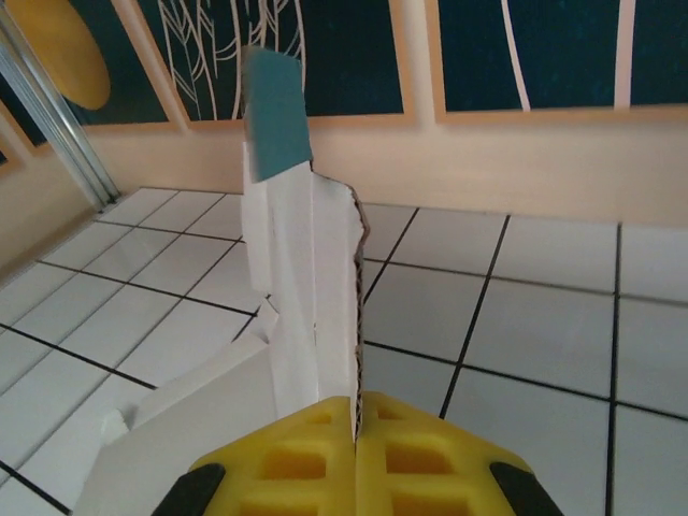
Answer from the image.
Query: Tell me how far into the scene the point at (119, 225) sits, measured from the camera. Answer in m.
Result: 0.634
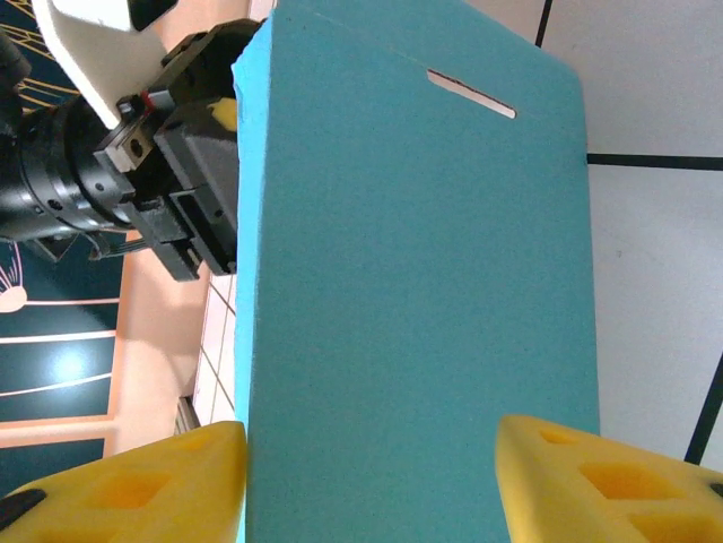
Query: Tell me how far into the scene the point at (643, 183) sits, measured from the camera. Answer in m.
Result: 0.152
